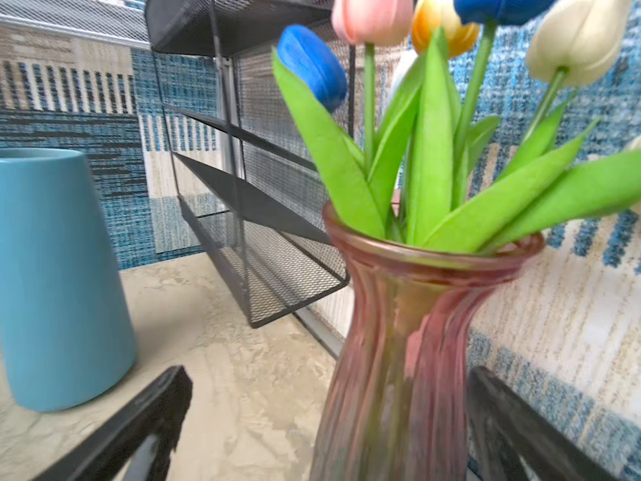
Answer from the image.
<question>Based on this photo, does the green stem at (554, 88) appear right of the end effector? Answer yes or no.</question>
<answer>yes</answer>
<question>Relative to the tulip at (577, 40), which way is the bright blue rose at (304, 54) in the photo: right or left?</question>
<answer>left</answer>
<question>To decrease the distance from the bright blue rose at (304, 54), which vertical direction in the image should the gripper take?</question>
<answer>up</answer>
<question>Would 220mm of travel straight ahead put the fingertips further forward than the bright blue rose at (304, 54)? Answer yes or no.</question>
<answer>yes</answer>
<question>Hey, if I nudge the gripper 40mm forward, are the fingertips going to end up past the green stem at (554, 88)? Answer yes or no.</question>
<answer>no</answer>
